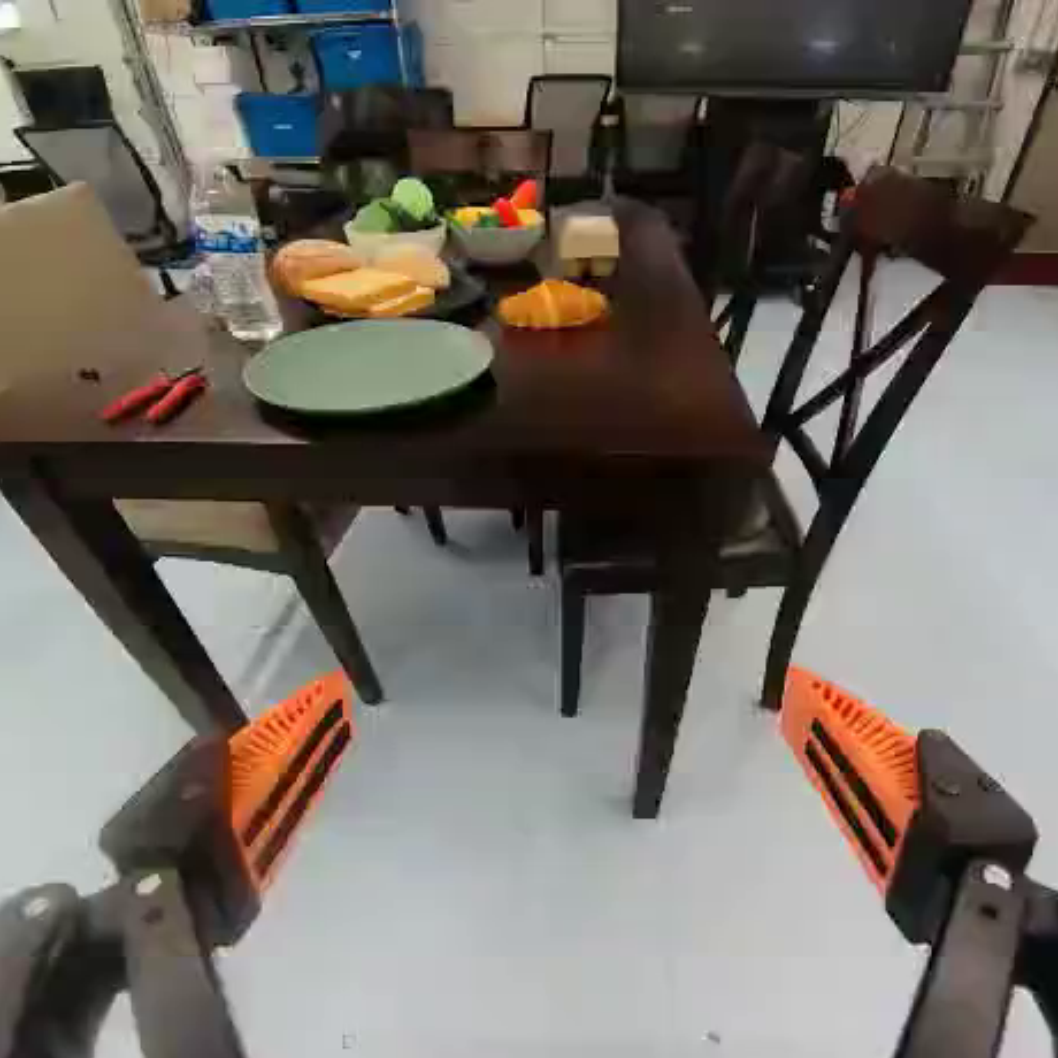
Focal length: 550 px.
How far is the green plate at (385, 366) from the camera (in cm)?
54.3
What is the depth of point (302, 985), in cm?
72.1
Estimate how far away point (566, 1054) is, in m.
0.680
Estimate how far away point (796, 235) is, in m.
3.132
